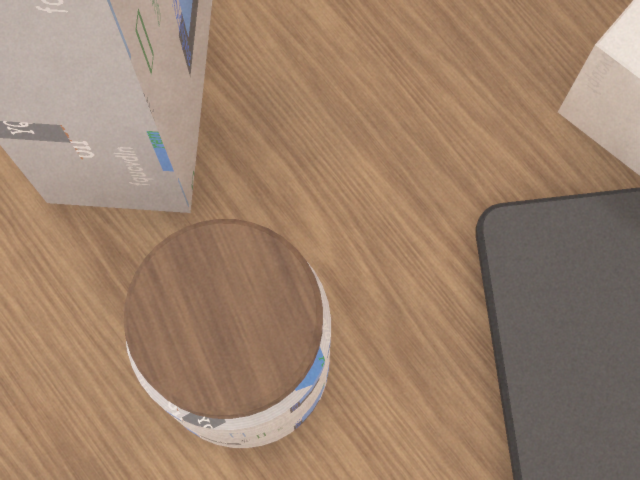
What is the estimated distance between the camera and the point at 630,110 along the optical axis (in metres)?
0.405

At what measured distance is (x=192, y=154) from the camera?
0.431 meters

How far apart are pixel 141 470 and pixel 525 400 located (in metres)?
0.138

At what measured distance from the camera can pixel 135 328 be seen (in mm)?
330

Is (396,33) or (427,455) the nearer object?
(427,455)

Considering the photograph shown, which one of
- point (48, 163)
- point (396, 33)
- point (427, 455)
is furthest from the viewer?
point (396, 33)

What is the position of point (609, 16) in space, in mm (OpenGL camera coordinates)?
(113, 87, -458)

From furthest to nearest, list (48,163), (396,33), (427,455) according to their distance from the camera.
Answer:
(396,33) → (427,455) → (48,163)

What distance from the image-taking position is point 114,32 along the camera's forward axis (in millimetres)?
282

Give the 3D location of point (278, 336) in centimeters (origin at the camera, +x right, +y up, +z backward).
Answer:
(-1.2, -2.7, -33.0)

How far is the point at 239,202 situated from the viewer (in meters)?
0.439

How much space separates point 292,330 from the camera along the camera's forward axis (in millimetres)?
330

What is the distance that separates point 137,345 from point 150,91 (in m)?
0.072

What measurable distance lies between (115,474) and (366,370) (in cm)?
9.6

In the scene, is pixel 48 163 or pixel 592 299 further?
pixel 592 299

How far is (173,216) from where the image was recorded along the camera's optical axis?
17.21 inches

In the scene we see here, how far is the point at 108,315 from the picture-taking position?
42.8 centimetres

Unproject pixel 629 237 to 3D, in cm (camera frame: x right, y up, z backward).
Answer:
(11.3, 0.1, -42.7)

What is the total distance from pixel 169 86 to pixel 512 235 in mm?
140

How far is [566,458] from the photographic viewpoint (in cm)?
40.7

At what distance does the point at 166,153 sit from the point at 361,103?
0.105 meters

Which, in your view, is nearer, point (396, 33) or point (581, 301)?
point (581, 301)
